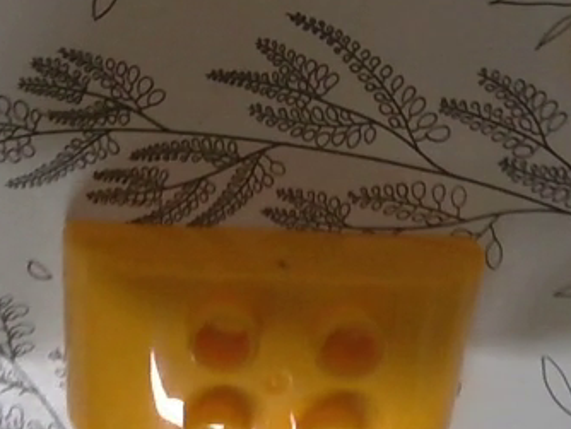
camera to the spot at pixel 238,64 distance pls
Approximately 96 millimetres
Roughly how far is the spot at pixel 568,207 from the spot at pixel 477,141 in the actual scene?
Approximately 19 millimetres
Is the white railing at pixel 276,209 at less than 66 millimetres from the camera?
White railing not found
